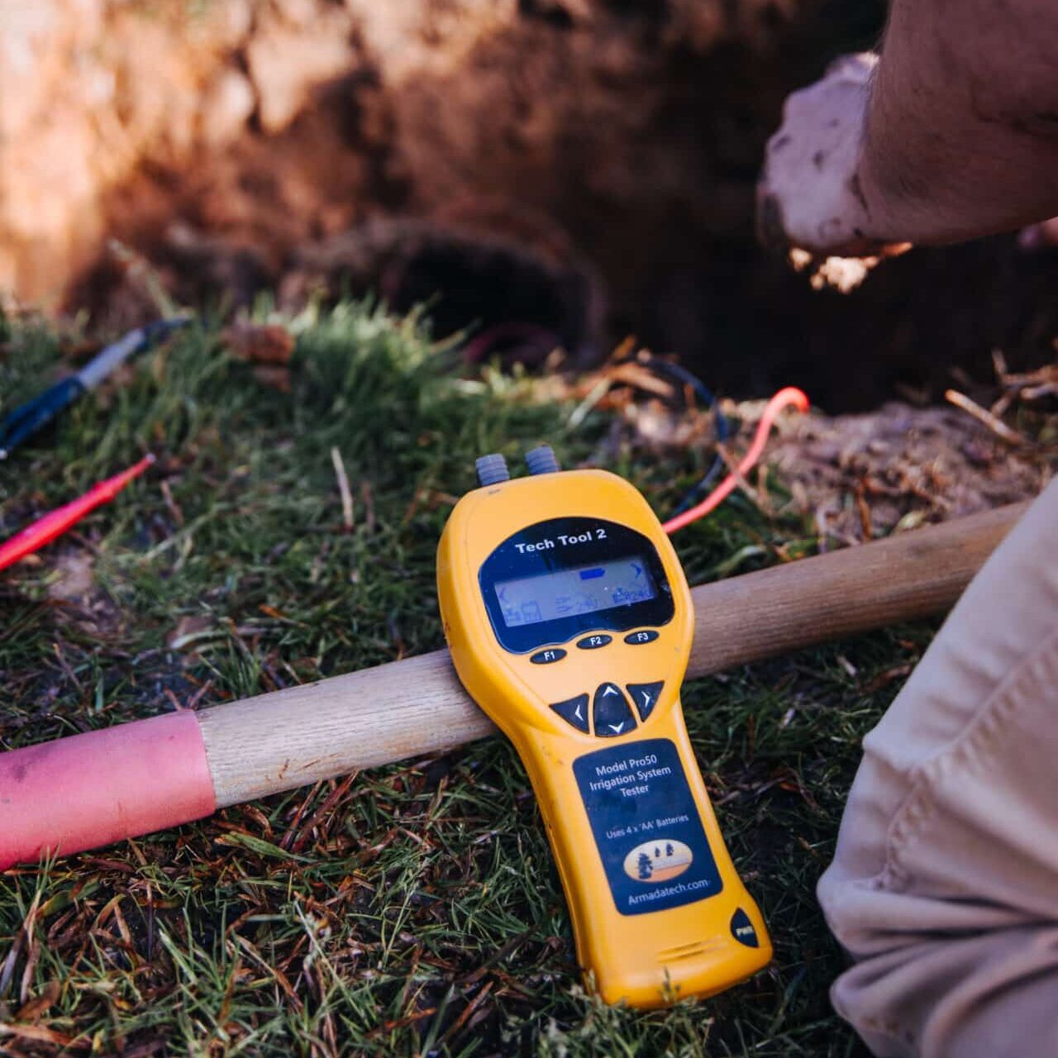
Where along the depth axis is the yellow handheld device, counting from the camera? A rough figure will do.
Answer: about 552 mm
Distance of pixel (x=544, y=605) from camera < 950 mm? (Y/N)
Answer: Y
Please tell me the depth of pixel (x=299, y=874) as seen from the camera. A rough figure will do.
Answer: about 556 mm
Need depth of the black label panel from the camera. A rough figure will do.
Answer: about 535 mm
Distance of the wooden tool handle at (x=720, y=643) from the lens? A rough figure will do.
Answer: about 600 mm
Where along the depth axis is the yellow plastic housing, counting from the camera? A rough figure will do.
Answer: about 548 mm
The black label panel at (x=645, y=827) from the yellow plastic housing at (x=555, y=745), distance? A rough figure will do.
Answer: about 44 mm
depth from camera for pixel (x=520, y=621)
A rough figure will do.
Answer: about 565 mm
